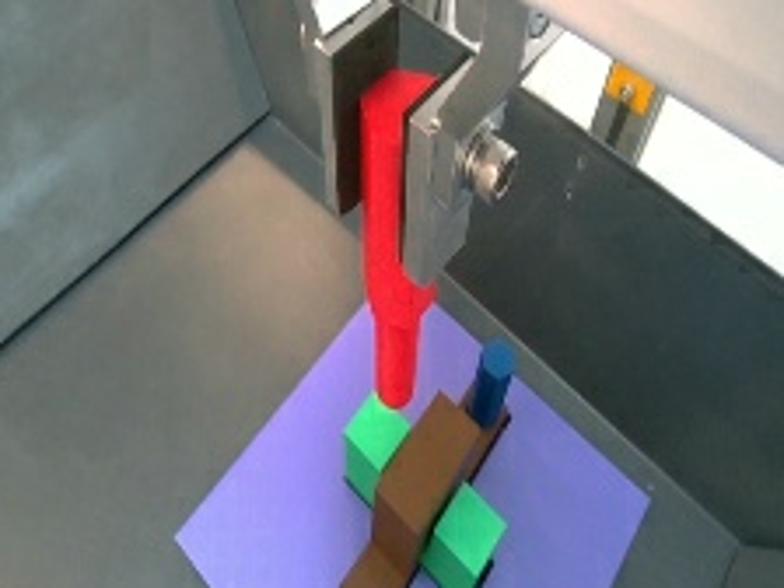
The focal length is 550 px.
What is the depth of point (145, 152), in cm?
53.5
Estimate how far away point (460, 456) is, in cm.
30.1
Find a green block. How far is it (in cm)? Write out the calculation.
Position in the image: (460, 551)
Edges: (441, 584), (486, 505)
Span in pixels = sqrt((486 - 441)**2 + (584 - 505)**2) = 91 px
True span ~ 5.2 cm
Depth = focal length * true span / span in pixels = 550 * 5.2 / 91 = 31.4 cm
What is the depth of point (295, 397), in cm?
40.4
